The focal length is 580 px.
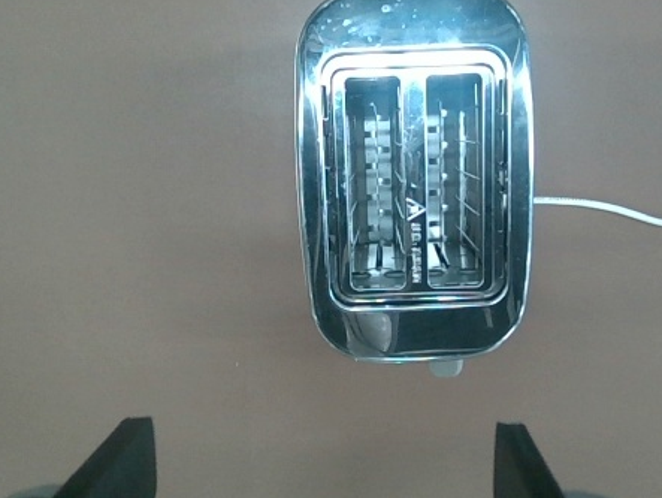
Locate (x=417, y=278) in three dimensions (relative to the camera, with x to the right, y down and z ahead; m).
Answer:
(0.058, 0.020, 0.387)

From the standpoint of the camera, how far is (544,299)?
567 mm

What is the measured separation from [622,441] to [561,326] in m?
0.14

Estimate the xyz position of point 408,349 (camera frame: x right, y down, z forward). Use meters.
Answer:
(0.053, 0.068, 0.396)

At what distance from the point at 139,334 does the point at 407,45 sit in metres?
0.41

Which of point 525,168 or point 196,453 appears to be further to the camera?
point 196,453

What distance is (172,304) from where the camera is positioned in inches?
23.50

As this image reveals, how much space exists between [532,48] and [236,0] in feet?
0.92

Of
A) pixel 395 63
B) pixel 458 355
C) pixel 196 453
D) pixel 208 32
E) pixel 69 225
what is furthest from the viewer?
pixel 196 453

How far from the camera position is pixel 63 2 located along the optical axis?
546mm

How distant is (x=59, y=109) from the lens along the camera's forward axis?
565 mm

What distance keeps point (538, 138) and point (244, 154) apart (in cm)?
28.3

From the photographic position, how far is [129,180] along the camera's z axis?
57.4 cm

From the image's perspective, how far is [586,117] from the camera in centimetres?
52.9

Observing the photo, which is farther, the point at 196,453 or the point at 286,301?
the point at 196,453

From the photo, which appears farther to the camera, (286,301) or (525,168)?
(286,301)

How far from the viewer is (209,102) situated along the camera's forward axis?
1.818 feet

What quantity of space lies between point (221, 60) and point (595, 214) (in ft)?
1.27

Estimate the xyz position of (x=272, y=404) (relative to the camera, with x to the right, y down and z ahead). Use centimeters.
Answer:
(-6.0, 16.1, 61.1)

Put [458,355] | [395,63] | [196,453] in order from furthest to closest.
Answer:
[196,453] > [458,355] > [395,63]

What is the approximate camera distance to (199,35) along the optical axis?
542 mm

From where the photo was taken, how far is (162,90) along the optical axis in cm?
55.5

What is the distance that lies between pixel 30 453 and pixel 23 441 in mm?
15
